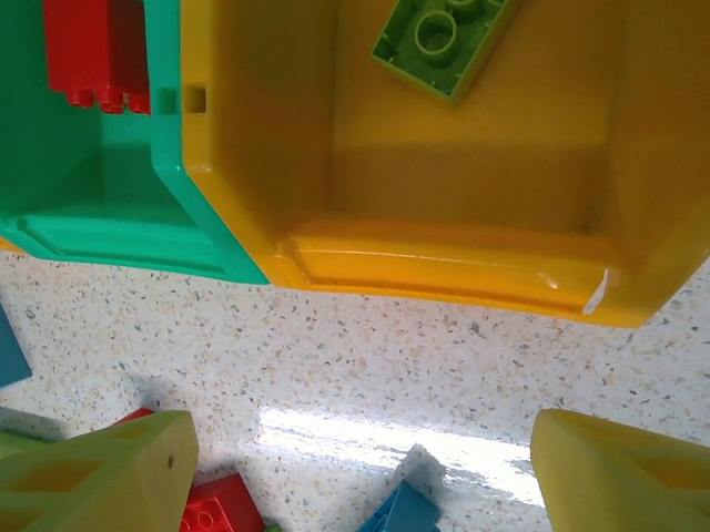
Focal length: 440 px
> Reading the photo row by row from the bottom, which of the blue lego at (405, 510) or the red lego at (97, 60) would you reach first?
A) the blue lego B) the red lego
A) the blue lego
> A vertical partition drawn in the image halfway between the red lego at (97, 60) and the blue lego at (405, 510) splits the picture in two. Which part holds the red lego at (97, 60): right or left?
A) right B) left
B) left
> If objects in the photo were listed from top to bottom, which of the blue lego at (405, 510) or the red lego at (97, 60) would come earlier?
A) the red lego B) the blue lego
A) the red lego
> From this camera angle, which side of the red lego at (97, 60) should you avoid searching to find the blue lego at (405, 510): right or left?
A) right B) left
B) left
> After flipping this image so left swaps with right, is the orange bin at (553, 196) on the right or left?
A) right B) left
B) left
